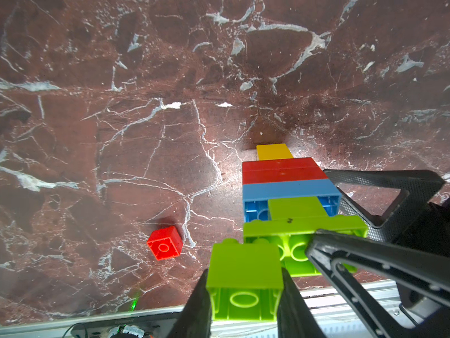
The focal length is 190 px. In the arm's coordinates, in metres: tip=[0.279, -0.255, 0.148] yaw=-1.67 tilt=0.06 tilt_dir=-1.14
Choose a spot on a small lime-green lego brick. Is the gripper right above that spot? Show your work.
Small lime-green lego brick: pixel (244, 283)
Where the gripper would land: (245, 275)
Error right in the picture ≈ -0.001 m
Error up in the picture ≈ 0.014 m (measured in the arm's xy plane; from this camera angle, the point appears below the landing spot)
Picture right, in the arm's axes = (cos(yaw), sin(yaw)) = (cos(-1.67), sin(-1.67)) = (-0.099, -0.995)
Picture up, in the arm's axes = (-sin(yaw), cos(yaw)) = (0.995, -0.099)
Move = error right × picture right + error up × picture up = -0.001 × (-0.099, -0.995) + 0.014 × (0.995, -0.099) = (0.014, 0.000) m
Goal = tip + move = (0.279, -0.255) + (0.014, 0.000) = (0.293, -0.255) m
Distance to move = √(0.014² + 0.000²) = 0.014 m
Lined up (within 0.02 m)? 0.014 < 0.02, so yes
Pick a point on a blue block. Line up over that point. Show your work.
Blue block: pixel (259, 193)
Where the gripper would land: (245, 275)
Error right in the picture ≈ 0.011 m
Error up in the picture ≈ 0.017 m
Picture right, in the arm's axes = (cos(yaw), sin(yaw)) = (cos(-1.67), sin(-1.67)) = (-0.099, -0.995)
Picture up, in the arm's axes = (-sin(yaw), cos(yaw)) = (0.995, -0.099)
Move = error right × picture right + error up × picture up = 0.011 × (-0.099, -0.995) + 0.017 × (0.995, -0.099) = (0.016, -0.013) m
Goal = tip + move = (0.279, -0.255) + (0.016, -0.013) = (0.295, -0.268) m
Distance to move = √(0.016² + (-0.013)²) = 0.021 m
Lined up before the move (within 0.02 m)? 0.021 ≥ 0.02, so no
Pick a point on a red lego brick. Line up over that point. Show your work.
Red lego brick: pixel (165, 243)
Where the gripper would land: (245, 275)
Error right in the picture ≈ -0.096 m
Error up in the picture ≈ -0.096 m (measured in the arm's xy plane; from this camera angle, the point appears above the landing spot)
Picture right, in the arm's axes = (cos(yaw), sin(yaw)) = (cos(-1.67), sin(-1.67)) = (-0.099, -0.995)
Picture up, in the arm's axes = (-sin(yaw), cos(yaw)) = (0.995, -0.099)
Move = error right × picture right + error up × picture up = -0.096 × (-0.099, -0.995) + (-0.096) × (0.995, -0.099) = (-0.086, 0.105) m
Goal = tip + move = (0.279, -0.255) + (-0.086, 0.105) = (0.193, -0.150) m
Distance to move = √((-0.086)² + 0.105²) = 0.136 m
Lined up before the move (within 0.02 m)? 0.136 ≥ 0.02, so no
